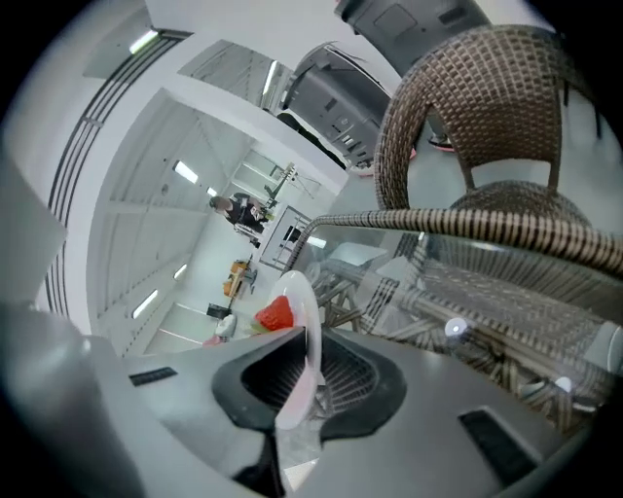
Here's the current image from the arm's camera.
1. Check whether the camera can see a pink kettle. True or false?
False.
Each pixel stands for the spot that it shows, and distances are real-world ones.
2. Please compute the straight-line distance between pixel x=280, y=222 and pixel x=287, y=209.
0.14 m.
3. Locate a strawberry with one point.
x=275, y=314
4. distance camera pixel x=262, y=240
1.40 m.
